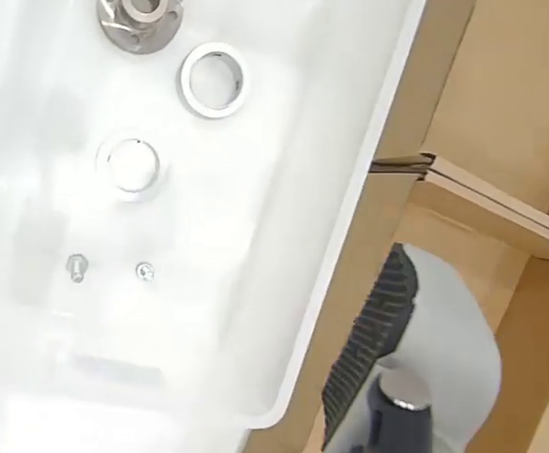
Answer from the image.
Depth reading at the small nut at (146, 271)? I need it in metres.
Roughly 0.315 m from the viewpoint.

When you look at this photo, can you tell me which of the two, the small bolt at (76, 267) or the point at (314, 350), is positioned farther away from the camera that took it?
The point at (314, 350) is the farther one.

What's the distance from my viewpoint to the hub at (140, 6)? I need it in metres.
Its depth is about 0.278 m.

